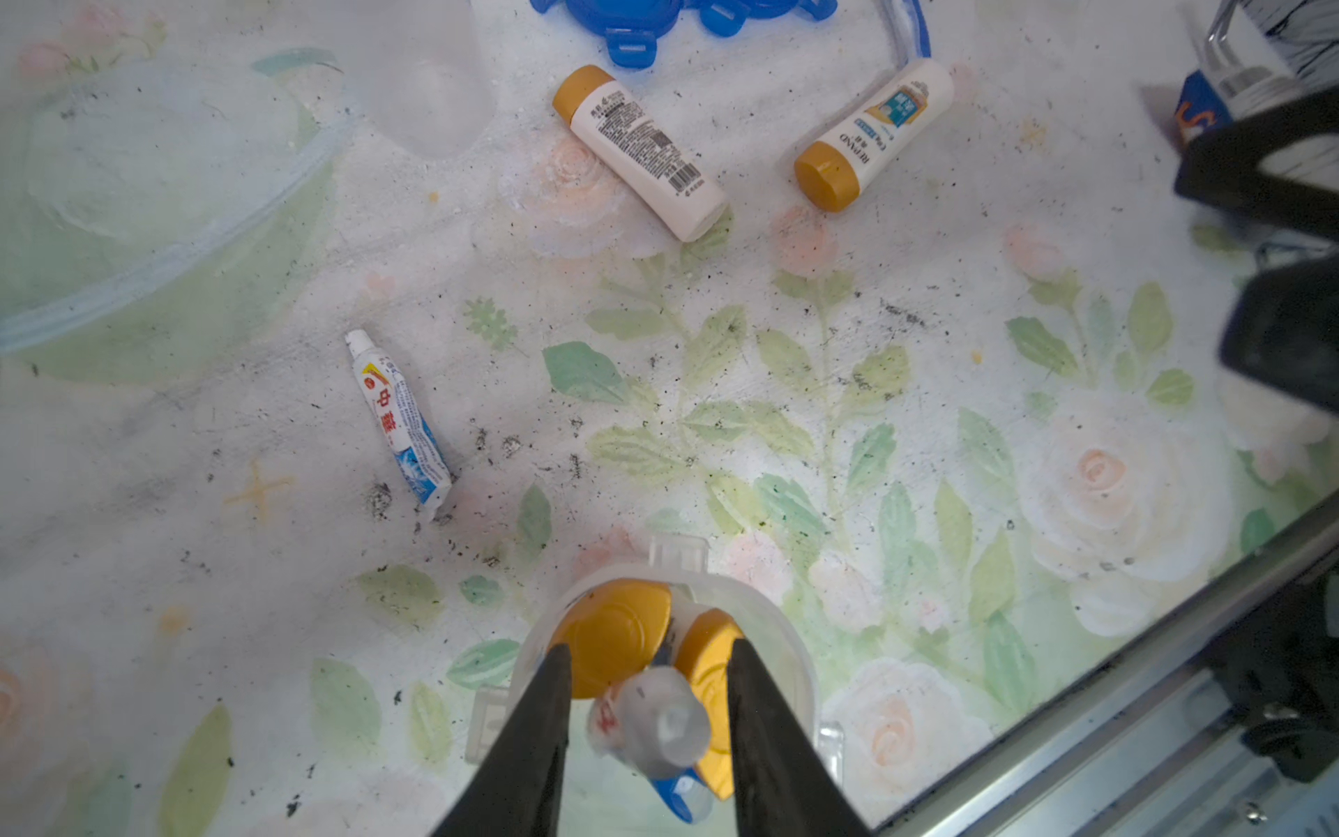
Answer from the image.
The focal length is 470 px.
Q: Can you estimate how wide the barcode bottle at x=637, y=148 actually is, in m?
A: 0.035 m
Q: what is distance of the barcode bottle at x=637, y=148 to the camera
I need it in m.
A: 0.274 m
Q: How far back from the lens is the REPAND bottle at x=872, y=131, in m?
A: 0.293 m
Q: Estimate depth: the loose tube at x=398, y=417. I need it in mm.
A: 235 mm
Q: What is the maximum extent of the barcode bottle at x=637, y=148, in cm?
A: 12.4 cm
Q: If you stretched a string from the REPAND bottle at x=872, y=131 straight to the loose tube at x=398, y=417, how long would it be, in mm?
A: 318 mm
